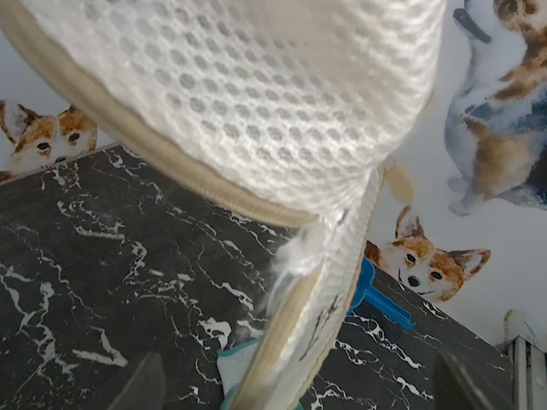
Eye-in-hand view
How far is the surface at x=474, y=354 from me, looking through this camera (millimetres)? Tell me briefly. It's about 522 mm away.
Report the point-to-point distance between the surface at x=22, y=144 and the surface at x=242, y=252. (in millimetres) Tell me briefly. Close to 354 mm.
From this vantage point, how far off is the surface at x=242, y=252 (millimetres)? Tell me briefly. 548 mm, roughly.
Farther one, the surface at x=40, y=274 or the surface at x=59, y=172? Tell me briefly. The surface at x=59, y=172.
